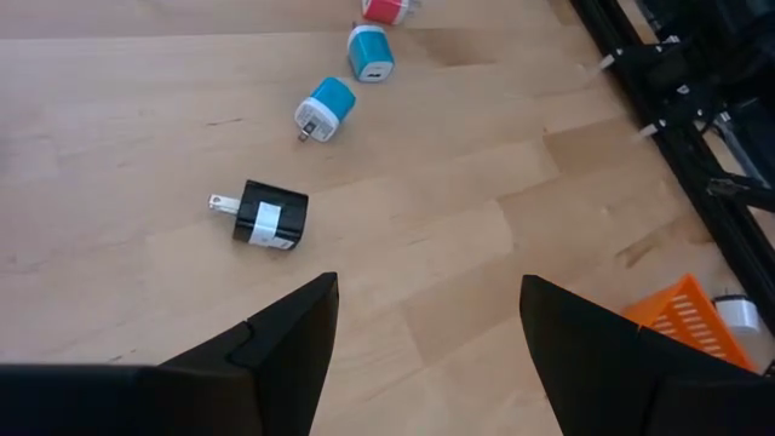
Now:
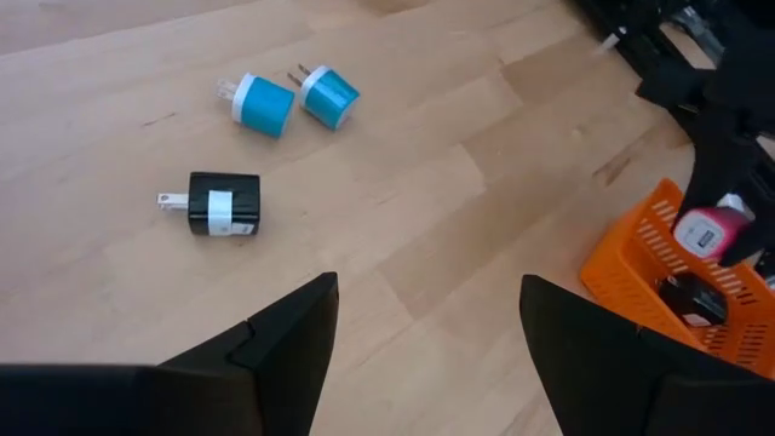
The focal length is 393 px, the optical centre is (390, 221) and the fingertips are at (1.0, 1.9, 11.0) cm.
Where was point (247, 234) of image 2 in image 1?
[284, 249]
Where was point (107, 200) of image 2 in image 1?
[161, 190]
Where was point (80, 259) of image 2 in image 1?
[123, 243]
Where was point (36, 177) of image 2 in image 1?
[102, 157]
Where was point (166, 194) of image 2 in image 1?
[219, 196]
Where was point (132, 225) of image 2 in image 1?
[178, 219]
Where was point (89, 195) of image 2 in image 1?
[145, 183]
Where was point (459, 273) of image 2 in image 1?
[476, 326]
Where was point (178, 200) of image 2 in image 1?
[229, 204]
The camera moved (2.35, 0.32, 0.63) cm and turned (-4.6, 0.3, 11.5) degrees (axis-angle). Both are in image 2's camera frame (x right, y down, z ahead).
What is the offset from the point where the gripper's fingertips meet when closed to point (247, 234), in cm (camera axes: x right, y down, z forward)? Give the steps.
Match in image 1: (284, 249)
Lens distortion: small
With the camera's turn undone = (284, 249) rotated by (4.6, -0.3, -11.5) degrees = (287, 238)
Parallax in x = 287 − 247 = 40 px
Pixels from centre = 287 − 390 = -103 px
Depth = (focal length × move right − pixels from centre × move ahead) / parallax = (393 × 2.35 − (-103) × 0.63) / 40 = (923.55 − (-64.89)) / 40 = 988.44 / 40 = 24.7 cm
Right of the camera = (x − centre x) × depth / focal length = (247 − 390) × 24.7 / 393 = -9.0 cm
Down from the camera = (y − centre y) × depth / focal length = (234 − 221) × 24.7 / 393 = 0.8 cm
From the fingertips = (right, down, depth) − fingertips = (-9.0, 0.8, 24.7) − (1.0, 1.9, 11.0) = (-10.0, -1.1, 13.7) cm
Between the fingers? no
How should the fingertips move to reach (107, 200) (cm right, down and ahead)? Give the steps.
Match in image 1: (161, 190)
Lens distortion: small
With the camera's turn undone = (161, 190) rotated by (4.6, -0.3, -11.5) degrees = (152, 205)
Parallax in x = 152 − 107 = 45 px
Pixels from centre = 152 − 390 = -238 px
Depth = (focal length × move right − pixels from centre × move ahead) / parallax = (393 × 2.35 − (-238) × 0.63) / 45 = (923.55 − (-149.94)) / 45 = 1073.49 / 45 = 23.9 cm
Right of the camera ≈ -17.5 cm
Down from the camera ≈ -1.3 cm
From the fingertips = (right, down, depth) − fingertips = (-17.5, -1.3, 23.9) − (1.0, 1.9, 11.0) = (-18.5, -3.2, 12.9) cm
Between the fingers? no
